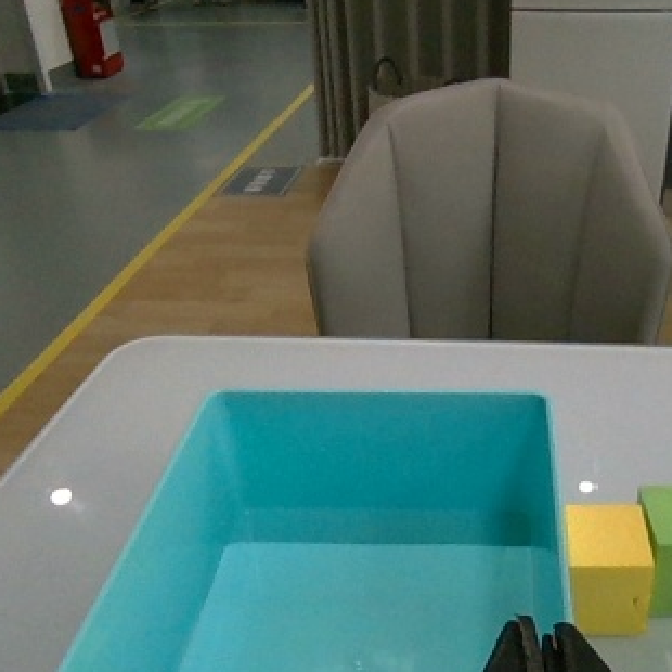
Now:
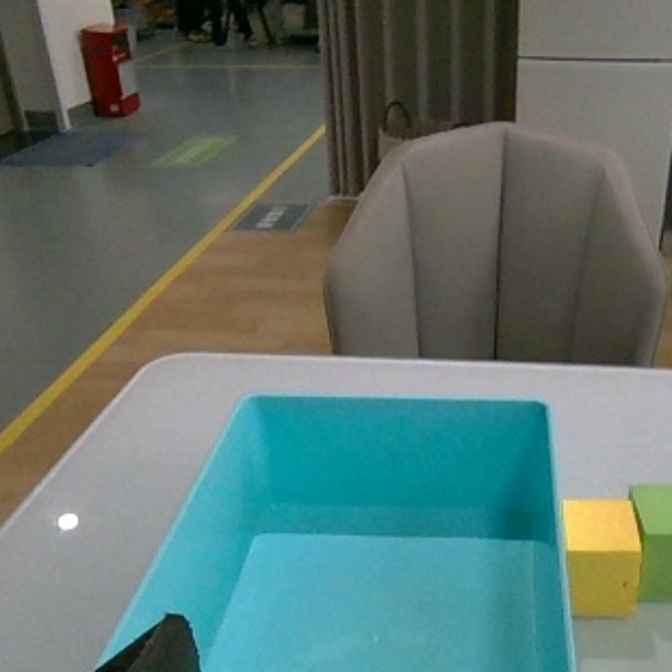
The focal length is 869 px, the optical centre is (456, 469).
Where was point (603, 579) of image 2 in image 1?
[611, 595]
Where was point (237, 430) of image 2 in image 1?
[202, 431]
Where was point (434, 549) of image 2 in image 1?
[424, 558]
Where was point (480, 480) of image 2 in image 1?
[473, 480]
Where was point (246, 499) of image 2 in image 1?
[214, 507]
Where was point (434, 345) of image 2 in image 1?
[425, 320]
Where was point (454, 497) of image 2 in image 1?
[445, 499]
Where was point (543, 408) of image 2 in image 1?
[541, 401]
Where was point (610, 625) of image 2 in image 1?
[619, 645]
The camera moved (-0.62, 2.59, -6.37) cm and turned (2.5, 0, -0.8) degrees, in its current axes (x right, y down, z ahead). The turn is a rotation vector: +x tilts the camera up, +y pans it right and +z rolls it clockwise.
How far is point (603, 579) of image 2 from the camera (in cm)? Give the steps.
Match in image 1: (611, 595)
Lens distortion: small
Corrected for the turn = (611, 595) rotated by (-2.5, 0, 0.8) degrees = (610, 636)
Shift in y = 636 − 579 = 57 px
Pixels from centre = 636 − 469 = 167 px
Depth = (focal length × move down − pixels from centre × move ahead) ÷ shift = (869 × 2.59 − 167 × (-6.37)) ÷ 57 = (2250.71 − (-1063.79)) ÷ 57 = 3314.5 ÷ 57 = 58.1 cm
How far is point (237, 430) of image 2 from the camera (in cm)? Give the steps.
Match in image 1: (202, 431)
Lens distortion: small
Corrected for the turn = (202, 431) rotated by (-2.5, 0, 0.8) degrees = (203, 465)
Shift in y = 465 − 430 = 35 px
Pixels from centre = 465 − 469 = -4 px
Depth = (focal length × move down − pixels from centre × move ahead) ÷ shift = (869 × 2.59 − (-4) × (-6.37)) ÷ 35 = (2250.71 − 25.48) ÷ 35 = 2225.23 ÷ 35 = 63.6 cm
